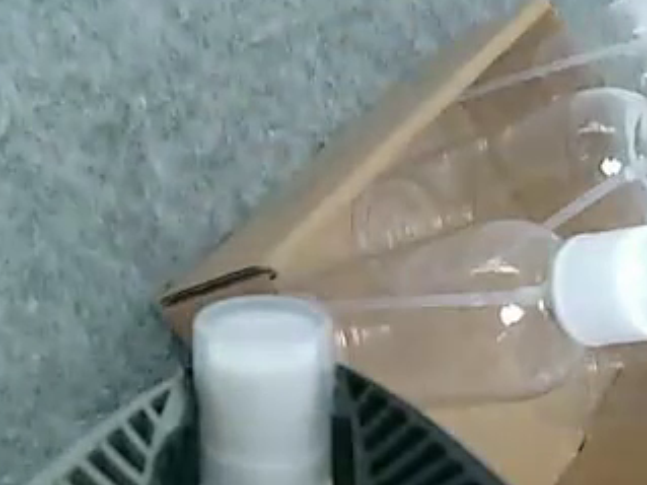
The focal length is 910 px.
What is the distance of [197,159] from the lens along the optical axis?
0.26m

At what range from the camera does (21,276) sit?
212mm

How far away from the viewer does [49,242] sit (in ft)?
0.72

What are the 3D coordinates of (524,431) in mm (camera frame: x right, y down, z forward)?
(70, 65, 314)

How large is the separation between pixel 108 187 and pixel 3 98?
3.2cm

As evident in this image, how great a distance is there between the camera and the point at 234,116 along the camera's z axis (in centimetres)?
26.9

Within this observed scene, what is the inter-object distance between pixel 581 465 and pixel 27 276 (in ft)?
0.68

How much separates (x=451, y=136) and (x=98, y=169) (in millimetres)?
142

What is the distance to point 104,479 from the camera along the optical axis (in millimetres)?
106

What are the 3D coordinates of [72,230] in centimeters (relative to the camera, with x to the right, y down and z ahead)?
(-6.1, -0.3, 22.4)

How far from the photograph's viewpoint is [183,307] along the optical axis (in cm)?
22.8

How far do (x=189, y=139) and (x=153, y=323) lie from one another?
5.5 centimetres

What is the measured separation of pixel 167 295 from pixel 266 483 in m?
0.11

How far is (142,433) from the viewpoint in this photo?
0.12 metres

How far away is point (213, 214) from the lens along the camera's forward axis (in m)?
0.25

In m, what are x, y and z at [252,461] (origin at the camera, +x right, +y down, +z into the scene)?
(-0.010, 0.031, 0.127)

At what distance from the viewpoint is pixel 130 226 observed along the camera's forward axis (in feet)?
0.77
